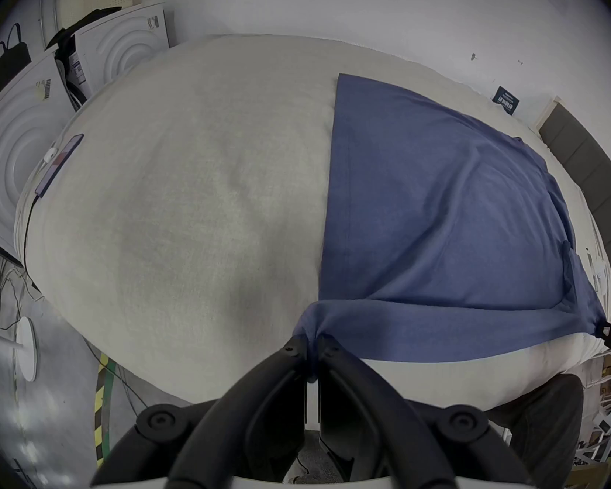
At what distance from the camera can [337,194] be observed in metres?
0.19

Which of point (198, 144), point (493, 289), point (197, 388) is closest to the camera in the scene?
point (197, 388)

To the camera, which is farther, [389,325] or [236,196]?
[236,196]

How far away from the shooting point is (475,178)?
22.1 cm

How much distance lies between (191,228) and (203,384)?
0.13 meters

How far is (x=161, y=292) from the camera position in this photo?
0.14 meters

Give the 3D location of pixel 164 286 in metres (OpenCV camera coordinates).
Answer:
(-0.115, 0.034, 0.145)

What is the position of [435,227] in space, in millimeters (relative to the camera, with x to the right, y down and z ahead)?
(129, -17, 183)

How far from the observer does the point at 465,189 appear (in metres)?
0.21

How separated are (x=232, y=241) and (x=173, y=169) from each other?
0.12 meters

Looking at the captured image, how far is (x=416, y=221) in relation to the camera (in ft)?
0.61

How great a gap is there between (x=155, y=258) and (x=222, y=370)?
10.9cm

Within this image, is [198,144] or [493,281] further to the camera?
[198,144]

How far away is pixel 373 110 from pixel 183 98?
1.034 feet

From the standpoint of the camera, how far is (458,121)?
276 millimetres

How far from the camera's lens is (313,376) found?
0.09m

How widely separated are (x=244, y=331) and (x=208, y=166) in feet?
0.54

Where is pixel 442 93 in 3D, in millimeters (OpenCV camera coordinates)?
(363, -407, 386)

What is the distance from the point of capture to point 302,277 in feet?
0.52

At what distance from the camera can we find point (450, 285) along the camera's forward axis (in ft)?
0.53

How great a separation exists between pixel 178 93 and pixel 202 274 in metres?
0.36

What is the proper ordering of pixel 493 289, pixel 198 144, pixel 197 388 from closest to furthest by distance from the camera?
1. pixel 197 388
2. pixel 493 289
3. pixel 198 144
